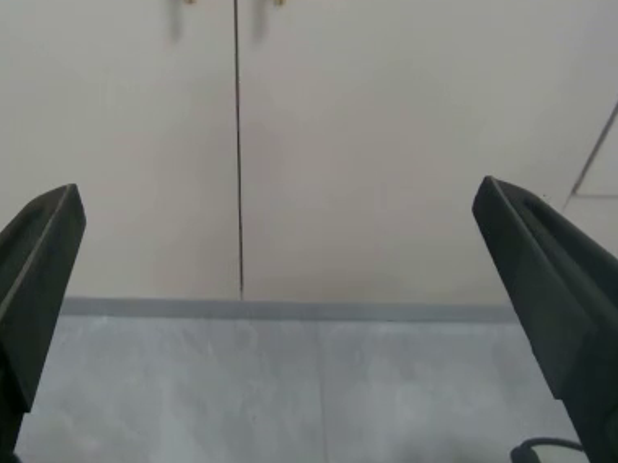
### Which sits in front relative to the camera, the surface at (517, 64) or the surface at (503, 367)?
surface at (517, 64)

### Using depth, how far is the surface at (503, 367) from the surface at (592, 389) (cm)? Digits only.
75.6

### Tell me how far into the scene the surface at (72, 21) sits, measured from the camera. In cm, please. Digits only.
43.5

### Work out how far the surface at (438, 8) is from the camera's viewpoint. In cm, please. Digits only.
46.9

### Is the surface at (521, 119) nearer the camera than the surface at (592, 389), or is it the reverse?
surface at (592, 389)

